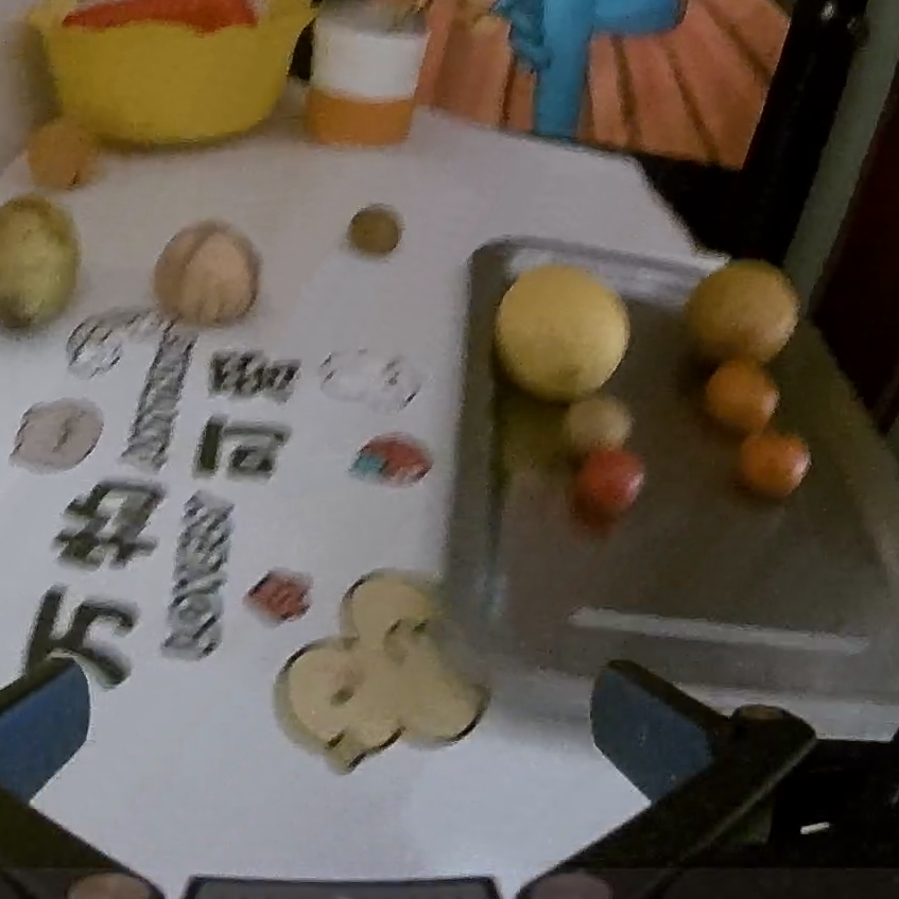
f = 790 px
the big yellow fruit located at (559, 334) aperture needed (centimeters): 6
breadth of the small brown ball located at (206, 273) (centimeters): 5
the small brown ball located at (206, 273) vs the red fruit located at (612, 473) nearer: red fruit
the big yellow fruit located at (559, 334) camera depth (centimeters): 31
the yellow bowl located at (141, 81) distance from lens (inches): 18
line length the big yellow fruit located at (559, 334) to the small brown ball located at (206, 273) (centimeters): 15
